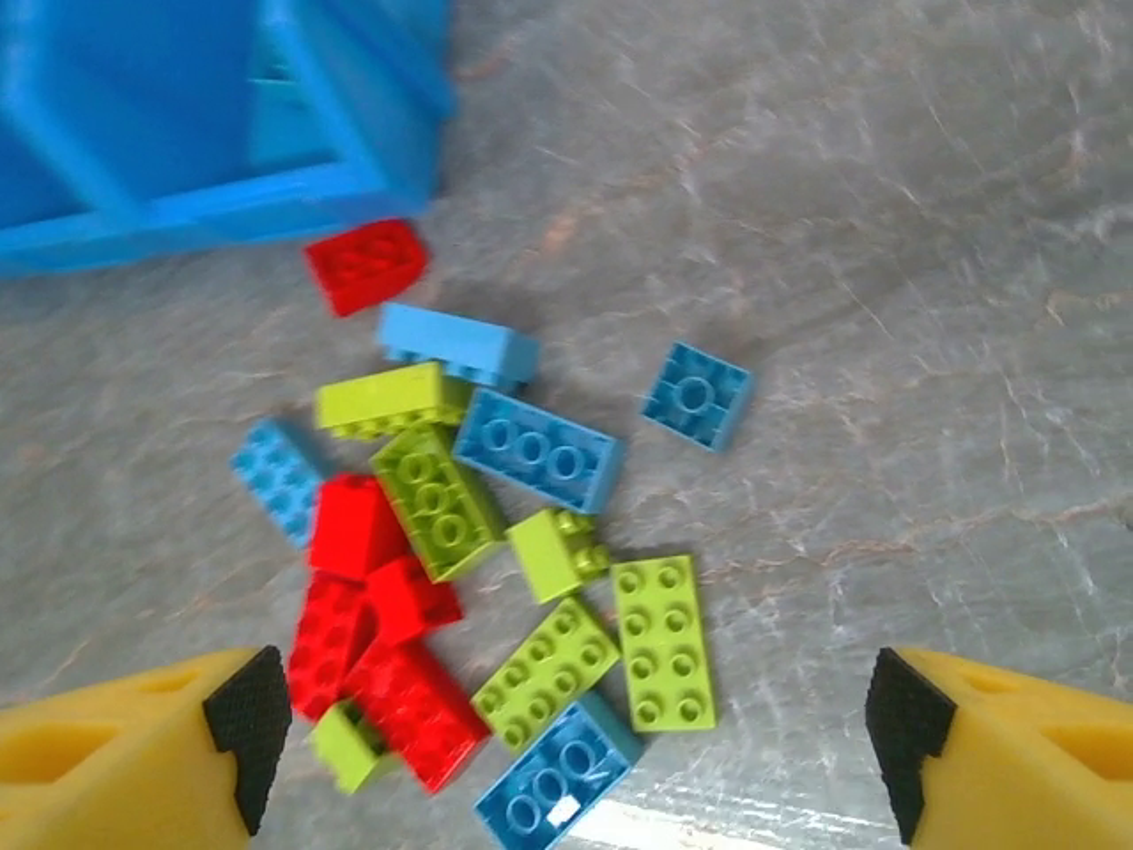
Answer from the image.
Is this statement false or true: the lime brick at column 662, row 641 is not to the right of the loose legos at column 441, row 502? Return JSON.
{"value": "false"}
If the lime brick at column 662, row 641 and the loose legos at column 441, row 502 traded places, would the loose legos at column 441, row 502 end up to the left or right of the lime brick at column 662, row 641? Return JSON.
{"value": "right"}
